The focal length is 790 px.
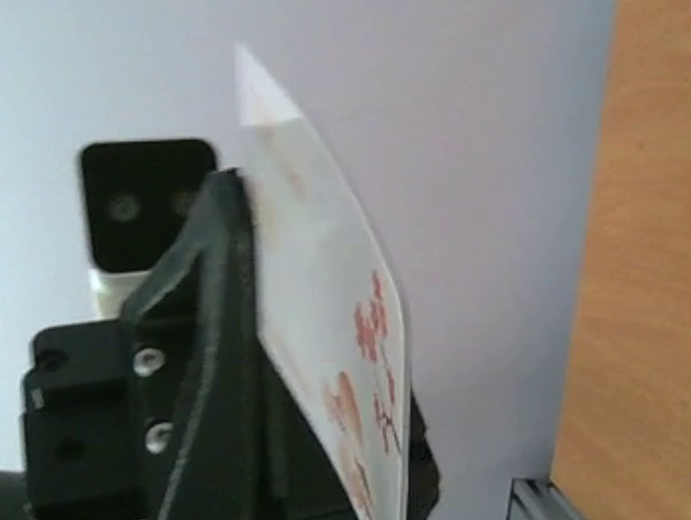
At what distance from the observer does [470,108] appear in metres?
0.679

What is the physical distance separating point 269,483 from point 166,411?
0.103 ft

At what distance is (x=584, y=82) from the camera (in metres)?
0.681

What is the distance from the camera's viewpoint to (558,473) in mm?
627

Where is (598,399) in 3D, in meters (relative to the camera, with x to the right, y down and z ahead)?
(0.188, 0.103, 0.564)

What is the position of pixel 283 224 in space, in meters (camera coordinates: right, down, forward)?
(-0.010, -0.006, 0.135)

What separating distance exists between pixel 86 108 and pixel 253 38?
0.145 m

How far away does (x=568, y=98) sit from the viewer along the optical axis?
68.2 cm

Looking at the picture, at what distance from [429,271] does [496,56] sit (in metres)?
0.192

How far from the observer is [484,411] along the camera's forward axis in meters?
0.712

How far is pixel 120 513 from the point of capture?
0.191 metres

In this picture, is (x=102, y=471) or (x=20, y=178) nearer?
(x=102, y=471)

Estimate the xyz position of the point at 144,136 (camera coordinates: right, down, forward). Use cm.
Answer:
(-16.3, -9.9, 65.7)

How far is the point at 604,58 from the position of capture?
68.1 centimetres

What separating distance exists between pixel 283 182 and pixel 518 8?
0.595 metres

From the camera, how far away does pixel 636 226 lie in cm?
53.4

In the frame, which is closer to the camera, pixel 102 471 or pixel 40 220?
pixel 102 471

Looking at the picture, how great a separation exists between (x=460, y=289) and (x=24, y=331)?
14.70 inches

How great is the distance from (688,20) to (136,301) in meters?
0.431

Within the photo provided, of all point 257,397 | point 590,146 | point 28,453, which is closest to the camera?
point 257,397

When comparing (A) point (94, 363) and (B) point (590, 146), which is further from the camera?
(B) point (590, 146)

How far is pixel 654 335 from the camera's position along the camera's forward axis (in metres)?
0.489

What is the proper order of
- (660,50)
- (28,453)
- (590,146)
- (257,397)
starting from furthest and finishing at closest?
(590,146) > (660,50) > (28,453) > (257,397)
